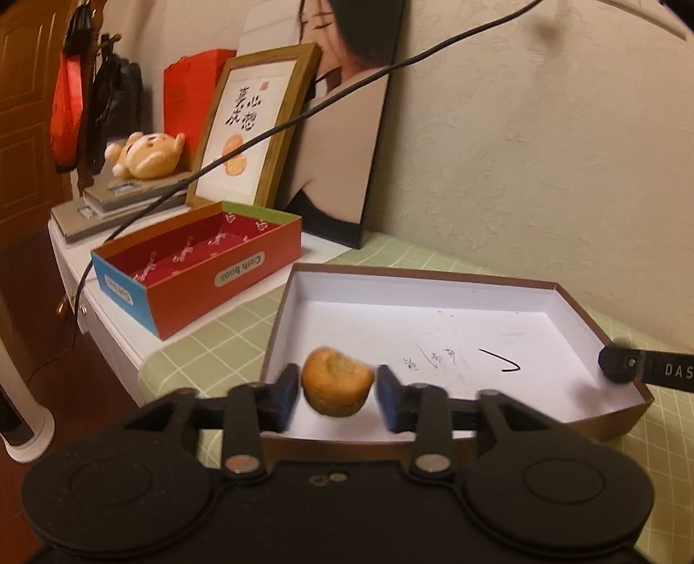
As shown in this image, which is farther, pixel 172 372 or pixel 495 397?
pixel 172 372

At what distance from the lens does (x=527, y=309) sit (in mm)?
358

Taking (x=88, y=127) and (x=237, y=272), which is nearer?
(x=237, y=272)

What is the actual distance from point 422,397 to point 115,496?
8.8 cm

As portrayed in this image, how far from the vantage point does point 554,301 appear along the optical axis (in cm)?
34.5

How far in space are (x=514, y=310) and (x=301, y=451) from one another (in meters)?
0.318

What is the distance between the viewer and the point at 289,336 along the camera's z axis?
0.298m

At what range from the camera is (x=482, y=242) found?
18.77 inches

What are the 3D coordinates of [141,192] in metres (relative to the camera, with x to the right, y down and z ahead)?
(-0.422, -0.218, 0.566)

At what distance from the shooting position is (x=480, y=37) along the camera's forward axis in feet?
1.087

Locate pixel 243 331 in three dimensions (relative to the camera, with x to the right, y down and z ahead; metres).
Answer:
(-0.094, 0.035, 0.304)

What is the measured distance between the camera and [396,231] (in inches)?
21.95

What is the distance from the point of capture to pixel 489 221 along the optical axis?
0.457 meters

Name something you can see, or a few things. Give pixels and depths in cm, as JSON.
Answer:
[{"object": "portrait board", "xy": [347, 122], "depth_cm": 44.8}, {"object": "shallow white-lined brown box", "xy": [434, 278], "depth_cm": 34.3}, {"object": "plush bear", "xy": [148, 156], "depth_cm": 59.8}, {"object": "small orange fruit", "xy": [336, 380], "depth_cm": 14.1}]

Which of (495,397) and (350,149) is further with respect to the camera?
(350,149)

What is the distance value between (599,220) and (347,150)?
0.399 meters

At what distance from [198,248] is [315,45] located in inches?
15.27

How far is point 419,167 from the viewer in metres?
0.487
